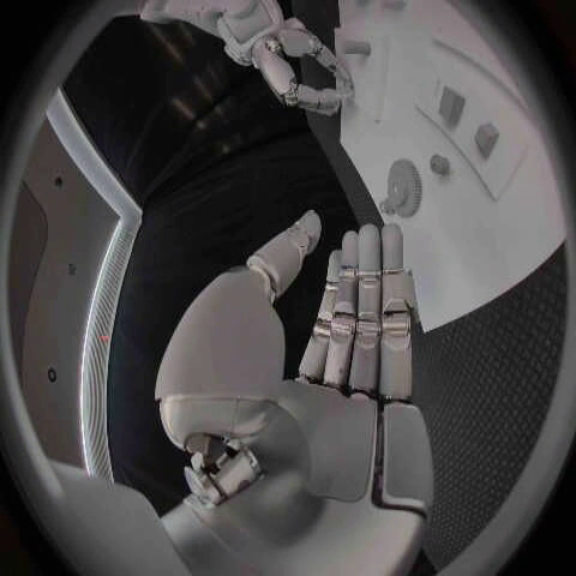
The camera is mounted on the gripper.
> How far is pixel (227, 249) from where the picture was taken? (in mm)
817 millimetres
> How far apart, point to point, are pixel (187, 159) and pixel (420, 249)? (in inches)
63.8 inches
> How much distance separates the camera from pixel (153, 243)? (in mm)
1011 millimetres
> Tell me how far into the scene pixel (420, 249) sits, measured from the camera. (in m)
0.169 metres
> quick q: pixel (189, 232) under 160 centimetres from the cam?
yes
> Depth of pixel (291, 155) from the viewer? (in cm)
94.3 centimetres
